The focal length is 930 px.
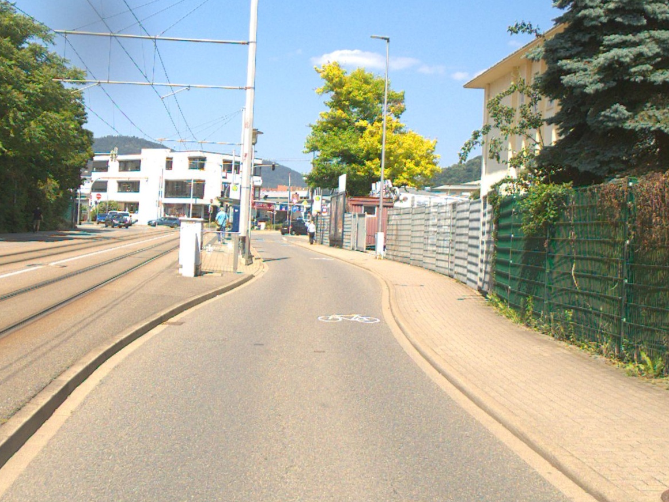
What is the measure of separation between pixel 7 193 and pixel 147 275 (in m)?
35.2

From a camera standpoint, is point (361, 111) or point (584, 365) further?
point (361, 111)

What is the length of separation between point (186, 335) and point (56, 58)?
121 feet

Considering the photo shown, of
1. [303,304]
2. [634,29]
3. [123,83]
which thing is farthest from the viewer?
[123,83]

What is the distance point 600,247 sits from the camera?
11255 millimetres

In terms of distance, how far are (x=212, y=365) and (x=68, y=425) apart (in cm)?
304

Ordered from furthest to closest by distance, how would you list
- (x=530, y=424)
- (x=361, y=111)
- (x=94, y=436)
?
1. (x=361, y=111)
2. (x=530, y=424)
3. (x=94, y=436)

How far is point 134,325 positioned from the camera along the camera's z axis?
1214 centimetres

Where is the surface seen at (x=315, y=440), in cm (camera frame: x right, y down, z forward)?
(-13, 125, 648)

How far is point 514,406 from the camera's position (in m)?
7.82

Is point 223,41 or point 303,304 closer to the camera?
point 303,304

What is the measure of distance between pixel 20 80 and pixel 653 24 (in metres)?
34.8

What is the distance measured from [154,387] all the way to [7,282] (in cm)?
1006

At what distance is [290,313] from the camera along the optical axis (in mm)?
15543

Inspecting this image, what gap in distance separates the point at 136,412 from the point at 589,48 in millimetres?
11064

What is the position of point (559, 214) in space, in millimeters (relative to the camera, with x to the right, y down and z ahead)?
(2954, -459, 12511)

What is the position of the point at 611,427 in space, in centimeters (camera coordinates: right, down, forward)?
(202, 123, 704)

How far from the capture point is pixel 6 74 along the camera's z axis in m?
42.4

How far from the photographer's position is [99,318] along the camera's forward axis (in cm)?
1257

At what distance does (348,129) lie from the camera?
240 feet

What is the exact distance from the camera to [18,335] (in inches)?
403

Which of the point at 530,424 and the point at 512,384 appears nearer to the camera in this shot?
the point at 530,424

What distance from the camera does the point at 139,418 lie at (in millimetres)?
7089
